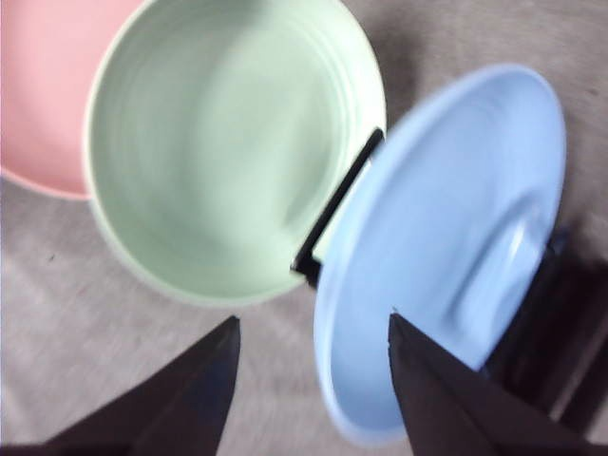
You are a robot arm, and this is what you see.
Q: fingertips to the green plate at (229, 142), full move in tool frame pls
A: Left by 5.3 centimetres; up by 2.4 centimetres; forward by 16.8 centimetres
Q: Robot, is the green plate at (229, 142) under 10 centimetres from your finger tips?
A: Nope
